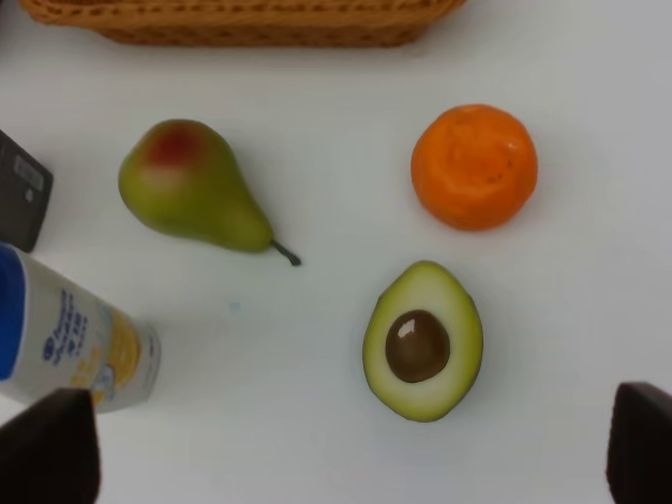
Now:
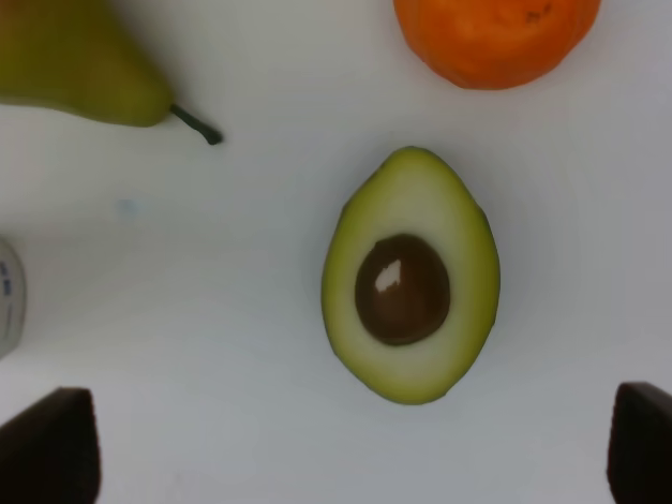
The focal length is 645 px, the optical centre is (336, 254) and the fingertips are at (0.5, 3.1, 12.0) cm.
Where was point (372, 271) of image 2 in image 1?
[396, 328]
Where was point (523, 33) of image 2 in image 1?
[487, 190]
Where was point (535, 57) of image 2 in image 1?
[497, 204]
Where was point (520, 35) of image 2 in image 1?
[486, 191]
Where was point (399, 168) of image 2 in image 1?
[415, 272]
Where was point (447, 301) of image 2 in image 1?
[448, 352]
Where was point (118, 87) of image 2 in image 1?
[241, 222]
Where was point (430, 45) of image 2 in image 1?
[431, 198]
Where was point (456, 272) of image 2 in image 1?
[453, 334]
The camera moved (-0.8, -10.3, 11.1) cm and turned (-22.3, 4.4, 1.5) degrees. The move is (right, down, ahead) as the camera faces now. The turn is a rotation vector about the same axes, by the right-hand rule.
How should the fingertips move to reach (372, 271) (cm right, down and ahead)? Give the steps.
Match in image 1: (396, 328)
Lens distortion: small
Corrected for the turn = (396, 328) rotated by (22.3, -4.4, -1.5) degrees = (345, 71)
Shift in y = 71 - 271 = -200 px
Pixels from centre = 71 - 254 = -183 px
Depth = (focal length · move down - pixels from centre · move ahead) / shift = (645 · (-10.3) - (-183) · 11.1) / (-200) = (-6643.5 - (-2031.3)) / (-200) = -4612.2 / (-200) = 23.1 cm
Right of the camera = (x - centre x) · depth / focal length = (372 - 336) · 23.1 / 645 = 1.3 cm
Down from the camera = (y - centre y) · depth / focal length = (271 - 254) · 23.1 / 645 = 0.6 cm
Offset = (right, down, depth) - fingertips = (1.3, 0.6, 23.1) - (0.5, 3.1, 12.0) = (0.8, -2.5, 11.1) cm
Would closing now pinch that exact spot? no
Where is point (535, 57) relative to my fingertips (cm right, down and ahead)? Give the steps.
Match in image 1: (497, 204)
Lens distortion: small
Corrected for the turn = (497, 204) rotated by (22.3, -4.4, -1.5) degrees = (455, -72)
Shift in y = -72 - 57 = -129 px
Pixels from centre = -72 - 254 = -326 px
Depth = (focal length · move down - pixels from centre · move ahead) / shift = (645 · (-10.3) - (-326) · 11.1) / (-129) = (-6643.5 - (-3618.6)) / (-129) = -3024.9 / (-129) = 23.4 cm
Right of the camera ≈ 7.1 cm
Down from the camera ≈ -7.0 cm
Offset = (right, down, depth) - fingertips = (7.1, -7.0, 23.4) - (0.5, 3.1, 12.0) = (6.6, -10.1, 11.4) cm
Would closing now pinch that exact spot? no
